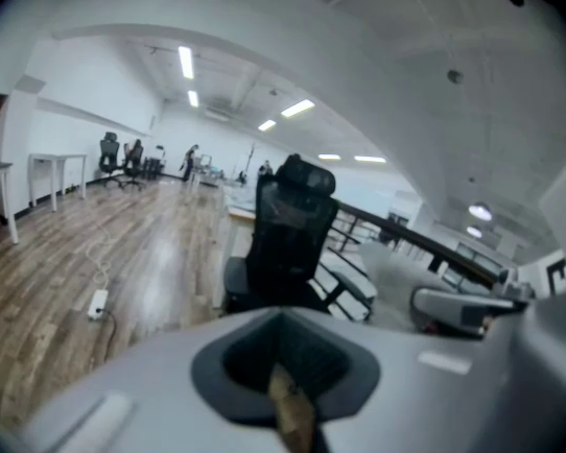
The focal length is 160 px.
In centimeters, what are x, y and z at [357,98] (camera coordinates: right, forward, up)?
(95.3, 157.4, 162.9)

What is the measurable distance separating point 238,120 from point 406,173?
5407 mm

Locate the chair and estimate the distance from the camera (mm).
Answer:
(291,236), 874 mm

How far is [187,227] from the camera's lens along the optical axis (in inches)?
81.54

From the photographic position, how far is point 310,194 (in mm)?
891

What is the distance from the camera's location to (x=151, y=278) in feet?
3.31

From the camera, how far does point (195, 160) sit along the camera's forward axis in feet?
15.49

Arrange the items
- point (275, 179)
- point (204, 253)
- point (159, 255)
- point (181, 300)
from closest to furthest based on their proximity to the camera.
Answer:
point (275, 179) < point (181, 300) < point (159, 255) < point (204, 253)

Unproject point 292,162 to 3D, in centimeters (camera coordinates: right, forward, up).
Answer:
(5.5, 82.2, 35.1)

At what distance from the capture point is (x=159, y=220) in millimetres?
1925

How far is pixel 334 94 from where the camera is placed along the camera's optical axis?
1513 mm

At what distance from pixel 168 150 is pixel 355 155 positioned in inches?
261.95

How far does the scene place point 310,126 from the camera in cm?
444.5

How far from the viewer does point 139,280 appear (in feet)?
3.03

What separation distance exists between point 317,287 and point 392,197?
4.83 m

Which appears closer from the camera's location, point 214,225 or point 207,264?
point 207,264

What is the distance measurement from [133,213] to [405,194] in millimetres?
6886

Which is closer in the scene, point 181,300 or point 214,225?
point 181,300
